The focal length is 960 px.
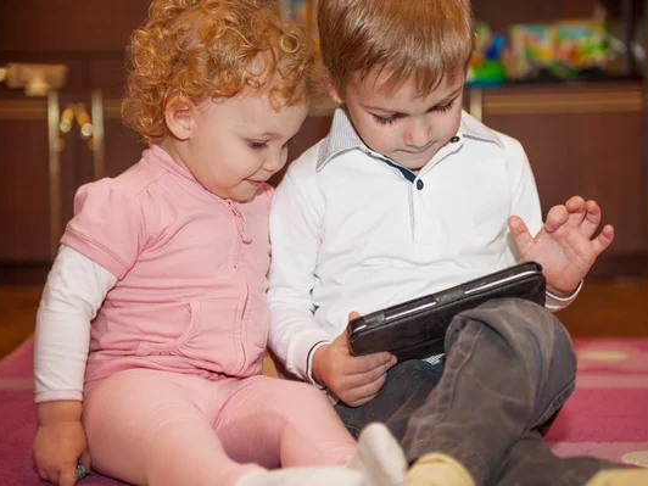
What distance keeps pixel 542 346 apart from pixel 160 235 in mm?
454

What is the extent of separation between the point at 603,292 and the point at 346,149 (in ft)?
5.87

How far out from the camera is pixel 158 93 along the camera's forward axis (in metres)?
1.14

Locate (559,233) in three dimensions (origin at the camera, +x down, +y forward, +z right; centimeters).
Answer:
(-1, 109, 27)

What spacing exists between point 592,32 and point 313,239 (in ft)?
7.94

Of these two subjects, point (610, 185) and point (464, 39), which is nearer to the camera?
point (464, 39)

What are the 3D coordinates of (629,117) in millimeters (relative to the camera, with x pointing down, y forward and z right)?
(-387, 2960, 942)

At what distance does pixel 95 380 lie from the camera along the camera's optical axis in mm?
1098

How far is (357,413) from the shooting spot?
109cm

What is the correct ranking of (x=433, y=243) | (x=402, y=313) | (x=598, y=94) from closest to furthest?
(x=402, y=313)
(x=433, y=243)
(x=598, y=94)

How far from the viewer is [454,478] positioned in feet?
2.58

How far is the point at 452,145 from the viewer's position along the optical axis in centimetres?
116

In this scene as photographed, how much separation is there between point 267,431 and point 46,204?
7.48 ft

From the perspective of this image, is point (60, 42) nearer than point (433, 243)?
No

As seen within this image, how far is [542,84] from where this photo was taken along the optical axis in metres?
3.01

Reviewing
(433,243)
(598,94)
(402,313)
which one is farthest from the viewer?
(598,94)

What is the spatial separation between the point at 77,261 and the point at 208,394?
8.1 inches

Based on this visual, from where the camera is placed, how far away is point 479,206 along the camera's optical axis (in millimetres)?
1175

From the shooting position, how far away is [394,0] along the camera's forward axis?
41.7 inches

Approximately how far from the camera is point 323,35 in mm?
1145

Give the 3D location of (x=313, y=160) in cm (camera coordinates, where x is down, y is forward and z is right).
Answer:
(-10, 122, -1)

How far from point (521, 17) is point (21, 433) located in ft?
8.63

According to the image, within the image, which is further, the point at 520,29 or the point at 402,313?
the point at 520,29
